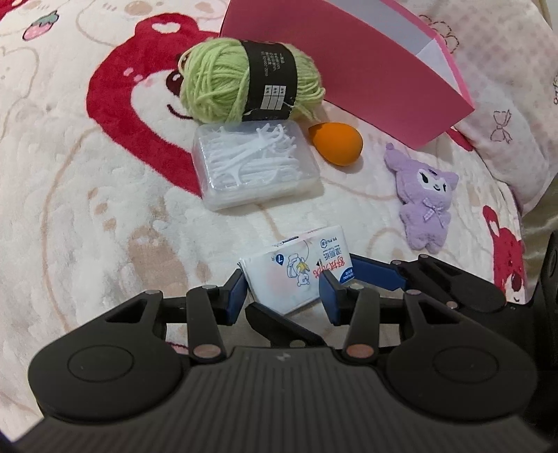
(1) From where the camera stands, is point [130, 277] or point [297, 222] closer?
(1) point [130, 277]
(2) point [297, 222]
Solution: 1
(2) From where the camera stands, is point [78, 291] or point [103, 115] closer?
(1) point [78, 291]
(2) point [103, 115]
Solution: 1
(3) From where the camera stands, is point [159, 107] or point [311, 271] closer?
(1) point [159, 107]
(2) point [311, 271]
Solution: 2
(4) From the camera's point of view, is point [414, 227] more than 50 cm away?
(1) Yes
(2) No
Solution: 2
(5) What distance separates point [297, 222] from point [130, 277]?
(1) 3.6 cm
(2) 13.1 cm
(3) 6.9 cm
(4) 24.9 cm
Solution: 2
(6) What's the straight distance from point [159, 107] over to point [311, 271]?
(1) 18.2 cm
(2) 8.6 cm
Solution: 1
(7) Estimate, in the real 3D scene, the distance from point [414, 227] to point [78, 291].
(1) 106.0 cm
(2) 28.8 cm
(3) 203.3 cm
(4) 55.3 cm
Solution: 2
